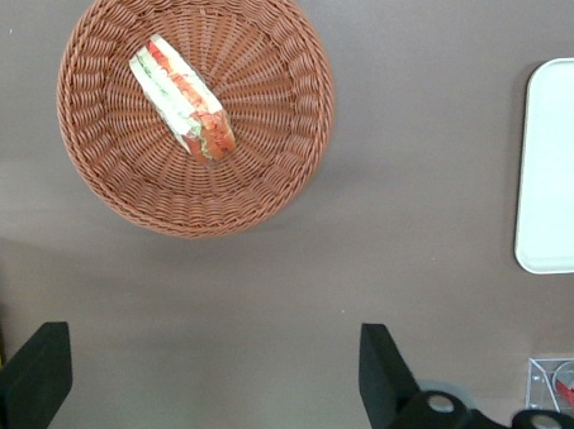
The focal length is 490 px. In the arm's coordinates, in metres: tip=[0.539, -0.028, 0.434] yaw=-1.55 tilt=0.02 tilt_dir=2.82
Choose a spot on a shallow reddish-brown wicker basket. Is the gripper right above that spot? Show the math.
Shallow reddish-brown wicker basket: pixel (247, 39)
Spot straight below the gripper: (245, 151)
Offset right in the image ≈ 0.005 m
Offset up in the image ≈ 0.127 m
Image right, in the arm's axes = (cos(yaw), sin(yaw)) = (cos(-1.55), sin(-1.55)) = (0.021, -1.000)
Image up, in the arm's axes = (-sin(yaw), cos(yaw)) = (1.000, 0.021)
Move = offset right · image right + offset up · image up = 0.005 · (0.021, -1.000) + 0.127 · (1.000, 0.021) = (0.127, -0.002) m
New position = tip + move = (0.539, -0.028) + (0.127, -0.002) = (0.666, -0.030) m
Distance to move = √(0.127² + (-0.002)²) = 0.127 m
Lined up (within 0.02 m)? 0.127 ≥ 0.02, so no
